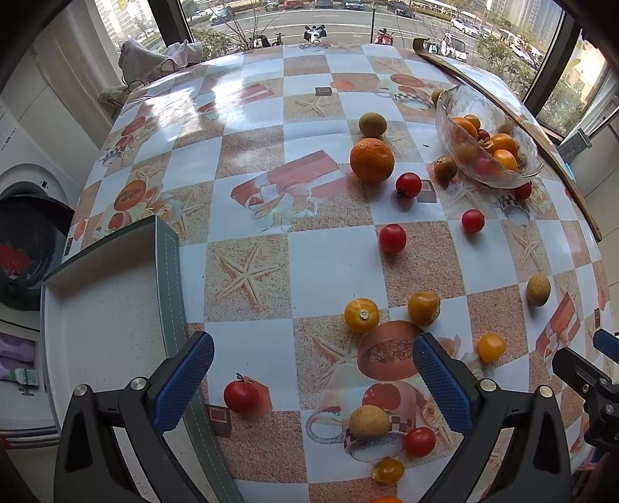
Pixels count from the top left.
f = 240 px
> what's the real distance point <504, 277> to the red tomato at pixel <241, 395>
Approximately 22.2 centimetres
> From this vantage point, how far off is the red tomato at pixel <241, 395>?
Approximately 12.6 centimetres
> What's the range from the camera to point <504, 277>?
Approximately 15.6 centimetres
> I need to know which is nearer the camera, point <453, 331> or point <204, 268>.
Point <453, 331>
> Is point <504, 332> further away from the camera than point <339, 87>?
No
> the depth at point <210, 161>?
Approximately 20.7 centimetres
